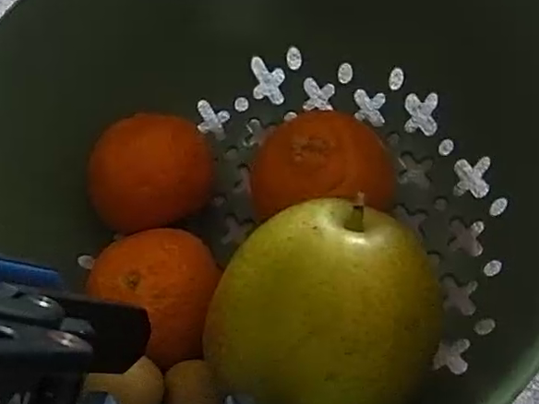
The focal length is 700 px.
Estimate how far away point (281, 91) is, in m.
0.27
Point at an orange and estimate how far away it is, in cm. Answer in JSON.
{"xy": [148, 163], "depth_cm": 22.8}
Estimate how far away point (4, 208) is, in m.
0.23
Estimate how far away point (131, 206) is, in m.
0.23
